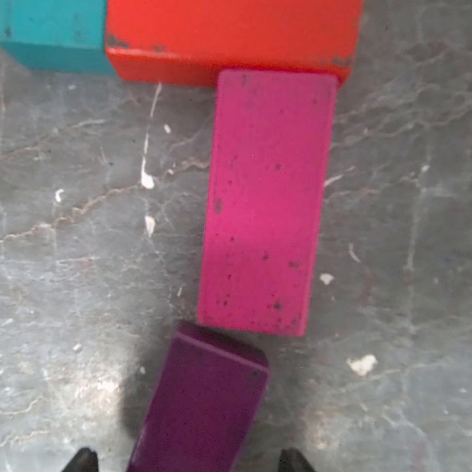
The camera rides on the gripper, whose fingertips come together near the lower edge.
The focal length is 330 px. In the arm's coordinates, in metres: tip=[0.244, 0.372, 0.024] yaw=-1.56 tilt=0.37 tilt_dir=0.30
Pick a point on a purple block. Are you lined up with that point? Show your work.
Purple block: pixel (193, 432)
Where the gripper would land: (194, 463)
Error right in the picture ≈ -0.001 m
Error up in the picture ≈ 0.009 m
Picture right, in the arm's axes = (cos(yaw), sin(yaw)) = (cos(-1.56), sin(-1.56)) = (0.011, -1.000)
Picture up, in the arm's axes = (-sin(yaw), cos(yaw)) = (1.000, 0.011)
Move = error right * picture right + error up * picture up = -0.001 * (0.011, -1.000) + 0.009 * (1.000, 0.011) = (0.009, 0.001) m
Goal = tip + move = (0.244, 0.372) + (0.009, 0.001) = (0.253, 0.373) m
Distance to move = sqrt(0.009^2 + 0.001^2) = 0.009 m
Lined up (within 0.02 m)? 0.009 < 0.02, so yes
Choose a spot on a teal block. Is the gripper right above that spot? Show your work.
Teal block: pixel (49, 22)
Where the gripper would land: (194, 463)
Error right in the picture ≈ -0.037 m
Error up in the picture ≈ 0.108 m
Picture right, in the arm's axes = (cos(yaw), sin(yaw)) = (cos(-1.56), sin(-1.56)) = (0.011, -1.000)
Picture up, in the arm's axes = (-sin(yaw), cos(yaw)) = (1.000, 0.011)
Move = error right * picture right + error up * picture up = -0.037 * (0.011, -1.000) + 0.108 * (1.000, 0.011) = (0.108, 0.038) m
Goal = tip + move = (0.244, 0.372) + (0.108, 0.038) = (0.352, 0.410) m
Distance to move = sqrt(0.108^2 + 0.038^2) = 0.114 m
Lined up (within 0.02 m)? 0.114 >= 0.02, so no
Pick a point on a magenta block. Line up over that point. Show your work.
Magenta block: pixel (263, 199)
Where the gripper would land: (194, 463)
Error right in the picture ≈ 0.017 m
Error up in the picture ≈ 0.069 m
Picture right, in the arm's axes = (cos(yaw), sin(yaw)) = (cos(-1.56), sin(-1.56)) = (0.011, -1.000)
Picture up, in the arm's axes = (-sin(yaw), cos(yaw)) = (1.000, 0.011)
Move = error right * picture right + error up * picture up = 0.017 * (0.011, -1.000) + 0.069 * (1.000, 0.011) = (0.069, -0.016) m
Goal = tip + move = (0.244, 0.372) + (0.069, -0.016) = (0.313, 0.356) m
Distance to move = sqrt(0.069^2 + (-0.016)^2) = 0.071 m
Lined up before moving (within 0.02 m)? 0.071 >= 0.02, so no
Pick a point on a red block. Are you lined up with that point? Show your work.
Red block: pixel (233, 28)
Where the gripper would land: (194, 463)
Error right in the picture ≈ 0.008 m
Error up in the picture ≈ 0.105 m
Picture right, in the arm's axes = (cos(yaw), sin(yaw)) = (cos(-1.56), sin(-1.56)) = (0.011, -1.000)
Picture up, in the arm's axes = (-sin(yaw), cos(yaw)) = (1.000, 0.011)
Move = error right * picture right + error up * picture up = 0.008 * (0.011, -1.000) + 0.105 * (1.000, 0.011) = (0.105, -0.007) m
Goal = tip + move = (0.244, 0.372) + (0.105, -0.007) = (0.349, 0.365) m
Distance to move = sqrt(0.105^2 + (-0.007)^2) = 0.105 m
Lined up (within 0.02 m)? 0.105 >= 0.02, so no
